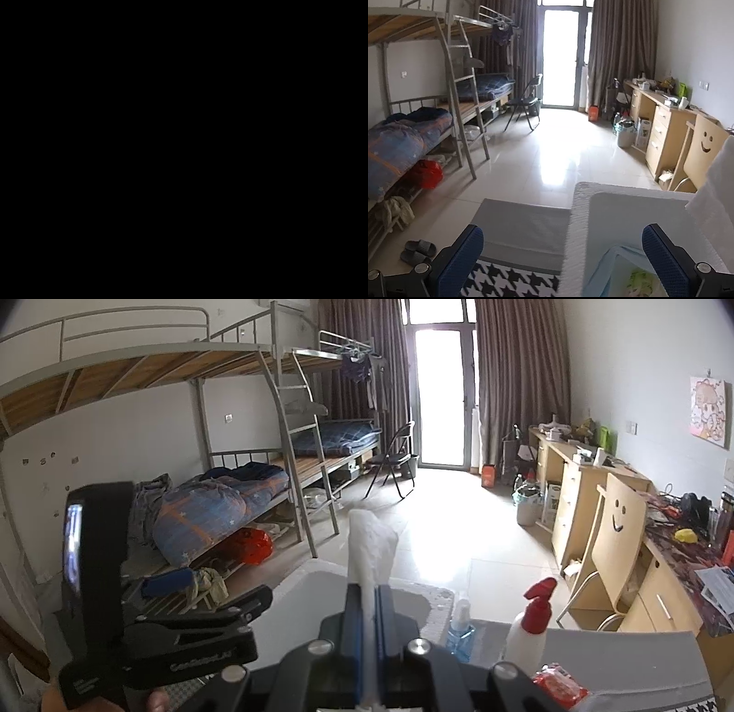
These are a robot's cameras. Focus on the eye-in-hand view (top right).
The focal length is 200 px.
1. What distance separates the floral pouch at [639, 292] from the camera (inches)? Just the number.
7.2
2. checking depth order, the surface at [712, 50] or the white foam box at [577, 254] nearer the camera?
white foam box at [577, 254]
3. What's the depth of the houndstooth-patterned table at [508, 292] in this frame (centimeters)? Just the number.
24.1
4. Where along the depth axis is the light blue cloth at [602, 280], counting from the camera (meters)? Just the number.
0.203
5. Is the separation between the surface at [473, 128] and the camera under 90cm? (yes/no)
No.
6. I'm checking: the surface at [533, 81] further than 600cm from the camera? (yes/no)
No.
